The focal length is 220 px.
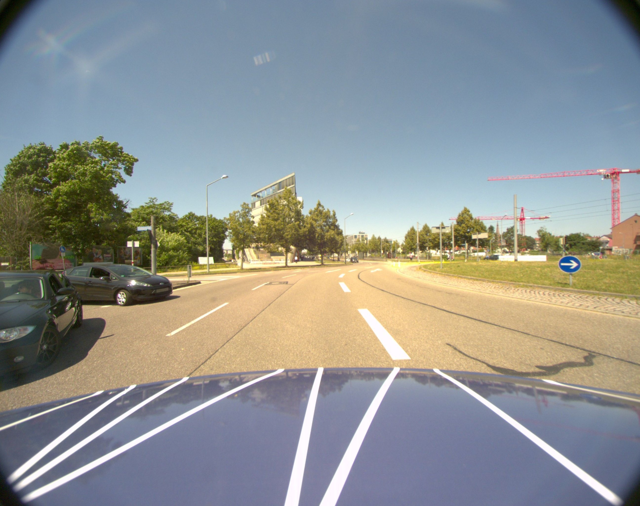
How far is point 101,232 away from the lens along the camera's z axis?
79.6 ft

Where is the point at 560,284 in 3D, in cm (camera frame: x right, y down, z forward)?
(933, 110, 876)

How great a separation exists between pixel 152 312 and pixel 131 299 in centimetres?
107

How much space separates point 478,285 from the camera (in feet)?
33.0

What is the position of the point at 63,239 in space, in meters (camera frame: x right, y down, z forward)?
(-26.41, -1.63, 23.04)

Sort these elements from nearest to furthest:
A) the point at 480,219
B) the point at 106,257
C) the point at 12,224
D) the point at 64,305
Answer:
the point at 64,305
the point at 12,224
the point at 106,257
the point at 480,219

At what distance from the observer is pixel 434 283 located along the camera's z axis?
11.4 metres

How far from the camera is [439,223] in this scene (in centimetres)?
7431

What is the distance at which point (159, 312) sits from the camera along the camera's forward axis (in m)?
7.18

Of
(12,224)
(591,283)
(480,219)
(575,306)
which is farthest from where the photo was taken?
(480,219)

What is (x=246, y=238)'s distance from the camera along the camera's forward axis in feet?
98.7

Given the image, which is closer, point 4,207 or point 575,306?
point 575,306

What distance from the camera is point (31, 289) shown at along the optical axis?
392cm

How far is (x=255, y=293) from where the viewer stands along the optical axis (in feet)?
32.8

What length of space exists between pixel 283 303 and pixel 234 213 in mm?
23758

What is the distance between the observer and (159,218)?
47077mm

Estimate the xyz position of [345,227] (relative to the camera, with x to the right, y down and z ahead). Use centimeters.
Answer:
(505, -585, 4722)

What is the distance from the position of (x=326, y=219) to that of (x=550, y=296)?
36.0m

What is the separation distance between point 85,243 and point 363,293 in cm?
3082

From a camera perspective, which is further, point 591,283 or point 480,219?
point 480,219

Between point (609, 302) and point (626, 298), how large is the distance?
40cm

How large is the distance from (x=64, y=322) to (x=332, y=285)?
30.8 feet

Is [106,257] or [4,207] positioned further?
[106,257]
